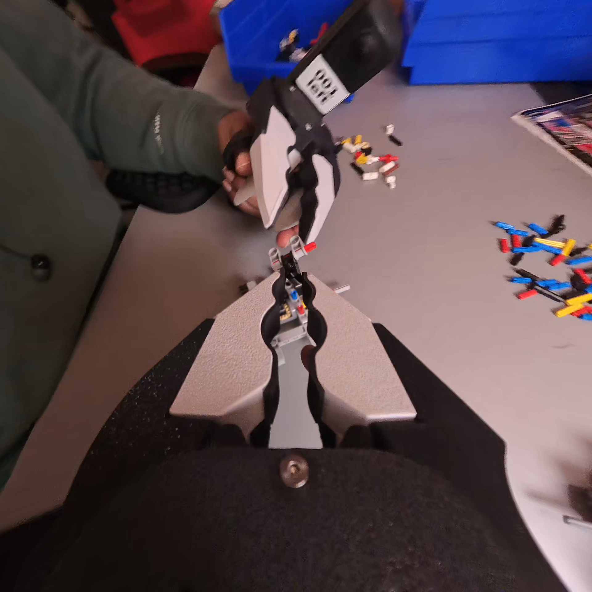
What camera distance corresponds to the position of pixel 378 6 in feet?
0.544

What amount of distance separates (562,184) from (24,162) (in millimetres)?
533

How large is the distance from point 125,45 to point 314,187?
3.236 feet

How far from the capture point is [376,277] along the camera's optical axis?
9.74 inches

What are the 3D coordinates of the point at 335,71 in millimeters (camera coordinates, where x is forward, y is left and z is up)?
(203, -32, 184)

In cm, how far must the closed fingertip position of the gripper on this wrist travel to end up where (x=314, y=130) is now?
14.7

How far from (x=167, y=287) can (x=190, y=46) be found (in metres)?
0.829

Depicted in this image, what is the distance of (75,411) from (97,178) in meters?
0.245

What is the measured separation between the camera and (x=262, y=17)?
1.435 feet

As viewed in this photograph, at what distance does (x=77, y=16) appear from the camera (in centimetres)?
73.5

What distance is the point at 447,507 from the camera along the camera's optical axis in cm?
4.5

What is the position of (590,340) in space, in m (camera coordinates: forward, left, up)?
(0.201, -0.239, -0.036)

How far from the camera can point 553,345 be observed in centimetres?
20.2

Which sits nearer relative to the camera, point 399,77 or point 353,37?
point 353,37

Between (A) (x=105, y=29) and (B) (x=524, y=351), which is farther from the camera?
(A) (x=105, y=29)

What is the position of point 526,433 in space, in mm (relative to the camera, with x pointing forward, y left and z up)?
(177, -164, -98)

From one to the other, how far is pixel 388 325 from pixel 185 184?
11.46 inches

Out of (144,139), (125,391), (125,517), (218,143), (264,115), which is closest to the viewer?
(125,517)

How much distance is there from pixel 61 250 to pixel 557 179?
0.525m

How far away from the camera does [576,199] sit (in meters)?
0.269

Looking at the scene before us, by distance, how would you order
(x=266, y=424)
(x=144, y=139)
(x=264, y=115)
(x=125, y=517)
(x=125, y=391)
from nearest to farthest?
1. (x=125, y=517)
2. (x=264, y=115)
3. (x=266, y=424)
4. (x=125, y=391)
5. (x=144, y=139)

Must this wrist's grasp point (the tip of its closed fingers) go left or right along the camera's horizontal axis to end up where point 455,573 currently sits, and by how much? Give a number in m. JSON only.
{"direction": "right", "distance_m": 0.024}

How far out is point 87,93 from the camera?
0.925 ft

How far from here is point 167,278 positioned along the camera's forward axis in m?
0.271

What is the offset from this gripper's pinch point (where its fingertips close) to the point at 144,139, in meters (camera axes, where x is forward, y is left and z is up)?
(0.138, 0.178, 0.169)

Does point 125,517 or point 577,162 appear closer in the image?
point 125,517

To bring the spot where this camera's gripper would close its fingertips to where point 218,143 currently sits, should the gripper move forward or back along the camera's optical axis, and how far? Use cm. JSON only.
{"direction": "forward", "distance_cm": 10.4}
